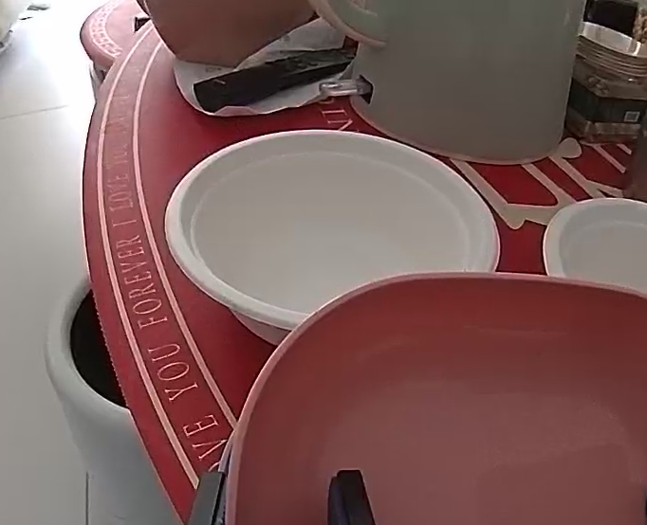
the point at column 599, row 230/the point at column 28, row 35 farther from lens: point at column 28, row 35
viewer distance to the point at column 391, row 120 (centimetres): 36.4
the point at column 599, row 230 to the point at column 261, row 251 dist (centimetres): 15.5
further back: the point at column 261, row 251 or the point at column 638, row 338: point at column 261, row 251
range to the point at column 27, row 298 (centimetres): 85.5
